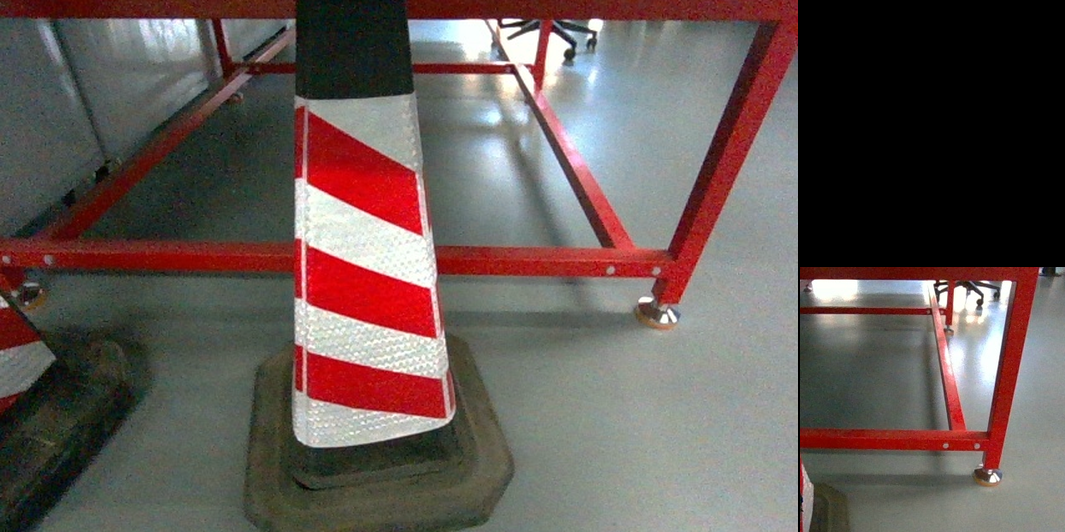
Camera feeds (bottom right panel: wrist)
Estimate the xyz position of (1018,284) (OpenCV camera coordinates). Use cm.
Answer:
(16.6, -22.4, 70.1)

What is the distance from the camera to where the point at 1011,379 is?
80.5 centimetres

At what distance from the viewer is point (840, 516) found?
77.8 centimetres

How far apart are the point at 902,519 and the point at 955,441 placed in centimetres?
23.4

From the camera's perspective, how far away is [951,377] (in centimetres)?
120.7

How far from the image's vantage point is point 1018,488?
93.5 centimetres

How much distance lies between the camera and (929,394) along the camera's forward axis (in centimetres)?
140.8

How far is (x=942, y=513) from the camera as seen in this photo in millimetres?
841

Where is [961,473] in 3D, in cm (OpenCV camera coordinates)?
(8.1, 21.2, 98.0)

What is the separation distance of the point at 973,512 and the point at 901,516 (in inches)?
7.15

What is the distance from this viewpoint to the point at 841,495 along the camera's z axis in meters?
0.838

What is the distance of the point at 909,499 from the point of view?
34.56 inches

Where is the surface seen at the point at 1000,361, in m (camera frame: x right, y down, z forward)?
(0.154, -0.086, 0.809)

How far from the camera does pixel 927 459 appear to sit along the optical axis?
3.375ft
